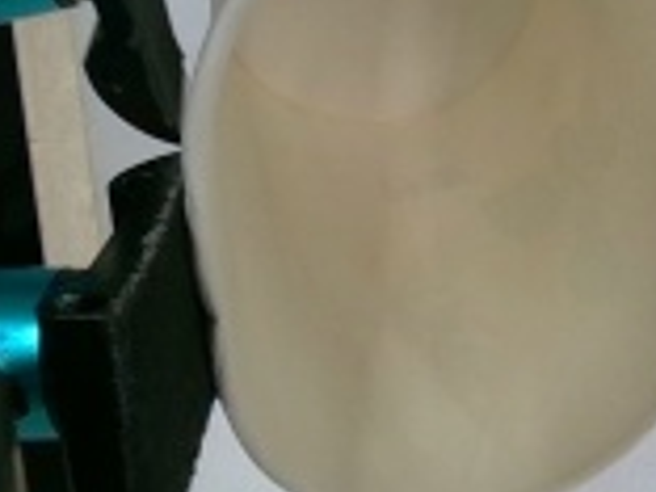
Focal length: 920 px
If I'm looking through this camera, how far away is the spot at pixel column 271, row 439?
Around 97 millimetres
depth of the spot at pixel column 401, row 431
Around 108 millimetres
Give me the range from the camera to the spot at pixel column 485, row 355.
Around 119 millimetres
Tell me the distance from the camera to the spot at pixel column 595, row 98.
Around 122 millimetres
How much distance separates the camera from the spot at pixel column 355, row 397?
Around 110 millimetres
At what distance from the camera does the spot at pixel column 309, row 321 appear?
Around 114 millimetres
